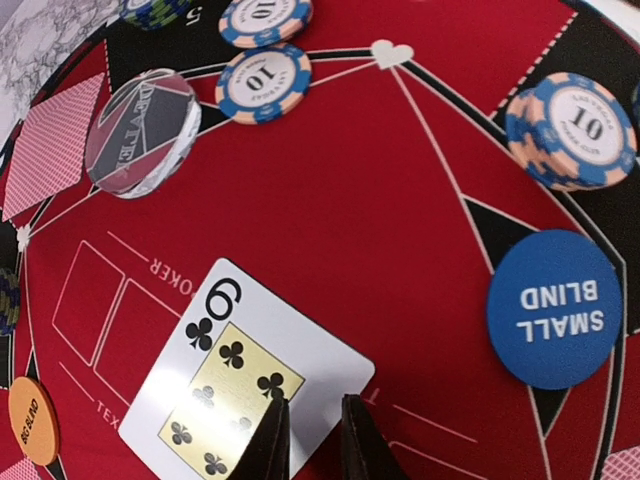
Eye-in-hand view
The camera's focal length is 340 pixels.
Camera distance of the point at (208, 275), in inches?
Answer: 4.5 inches
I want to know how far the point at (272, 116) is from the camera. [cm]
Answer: 12.0 centimeters
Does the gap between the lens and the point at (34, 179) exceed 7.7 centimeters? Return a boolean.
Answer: True
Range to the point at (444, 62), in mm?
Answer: 112 millimeters
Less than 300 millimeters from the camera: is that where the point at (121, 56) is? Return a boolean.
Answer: True
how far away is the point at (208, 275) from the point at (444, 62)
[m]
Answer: 0.116 meters
